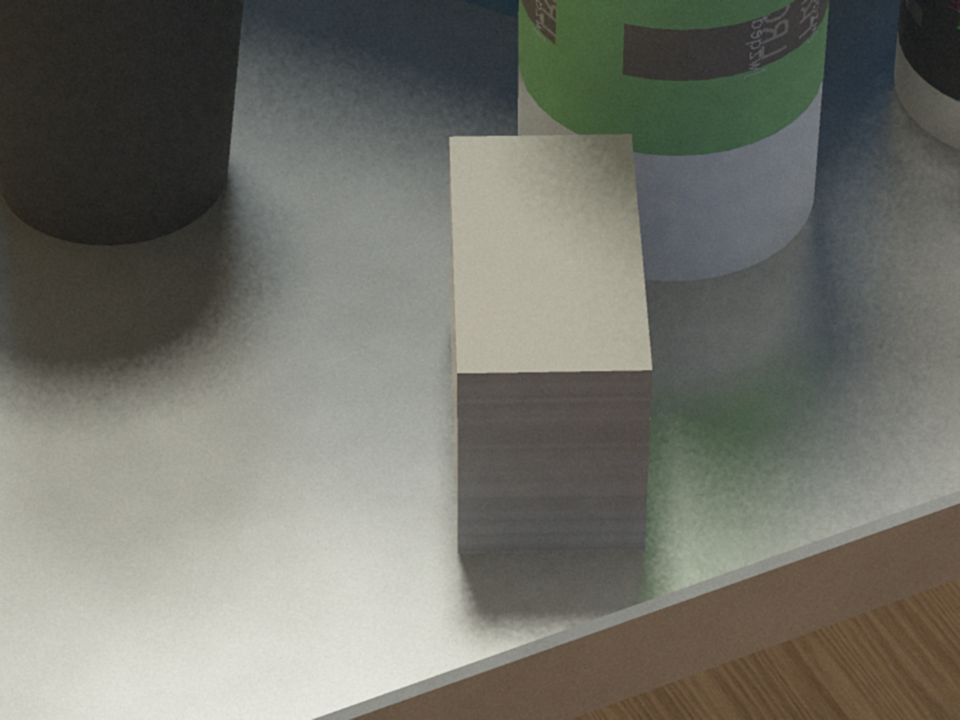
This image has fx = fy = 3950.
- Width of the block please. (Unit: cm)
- 4.4 cm.
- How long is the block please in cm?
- 10.0 cm.
